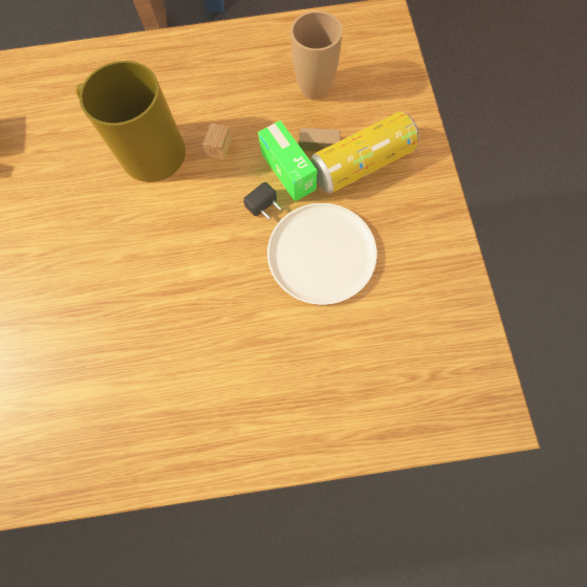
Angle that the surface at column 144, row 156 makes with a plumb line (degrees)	0 degrees
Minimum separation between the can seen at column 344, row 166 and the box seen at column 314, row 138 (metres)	0.006 meters
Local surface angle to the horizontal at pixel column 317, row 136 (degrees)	2 degrees
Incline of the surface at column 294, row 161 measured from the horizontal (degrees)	0 degrees
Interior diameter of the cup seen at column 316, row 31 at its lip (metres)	0.057 meters
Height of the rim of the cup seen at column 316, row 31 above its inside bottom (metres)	0.089 meters
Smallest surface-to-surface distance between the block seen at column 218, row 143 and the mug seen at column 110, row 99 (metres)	0.030 meters
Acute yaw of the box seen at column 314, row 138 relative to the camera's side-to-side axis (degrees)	5 degrees
